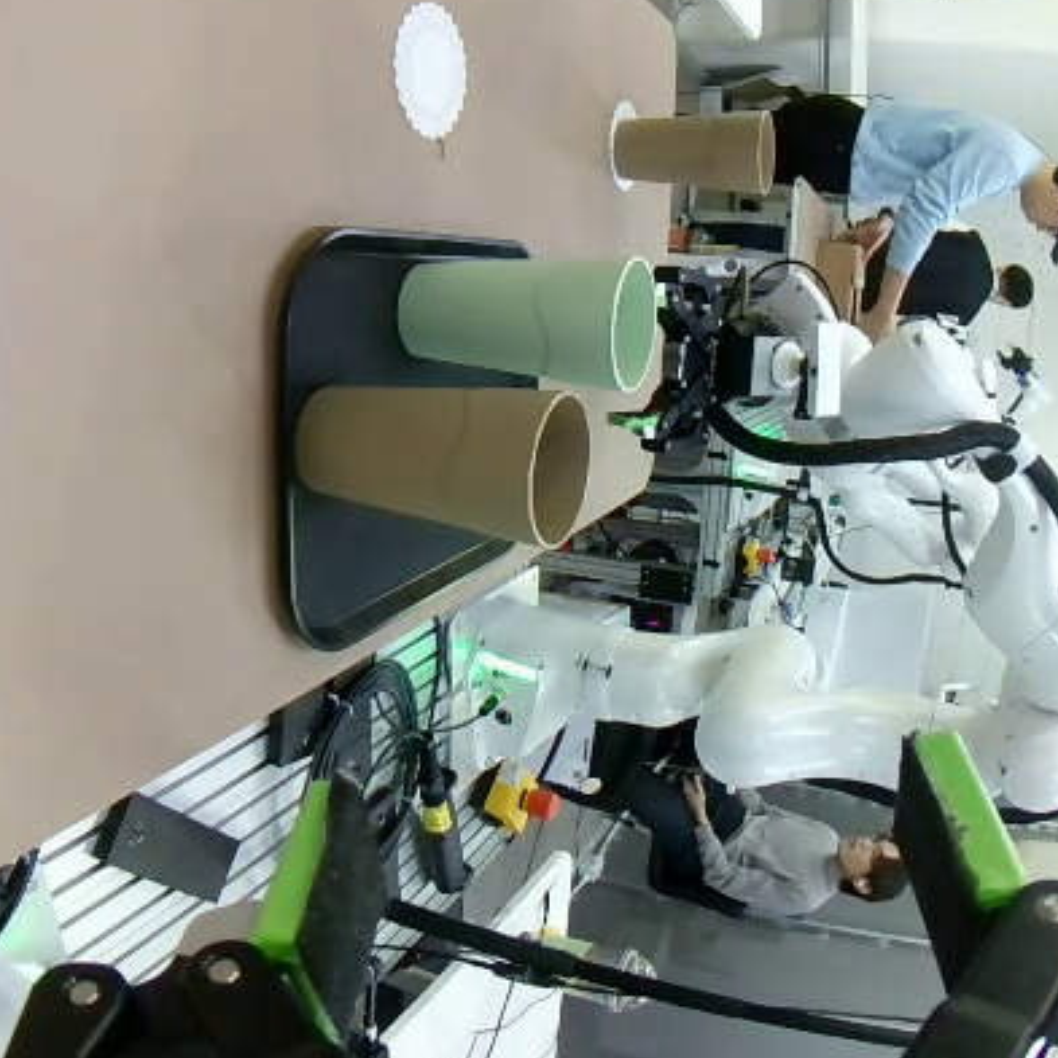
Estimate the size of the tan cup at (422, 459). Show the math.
Real span ≈ 17.2 cm
Edge pixels: (294, 450), (586, 471)
Apparent span = √((586 − 294)² + (471 − 450)²) = 293 px
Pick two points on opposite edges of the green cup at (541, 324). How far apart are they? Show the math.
Real span ≈ 17.0 cm
Edge pixels: (399, 324), (652, 324)
Apparent span = 652 − 399 = 253 px
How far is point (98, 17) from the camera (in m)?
0.367
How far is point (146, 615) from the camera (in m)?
0.461
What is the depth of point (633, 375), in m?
0.644
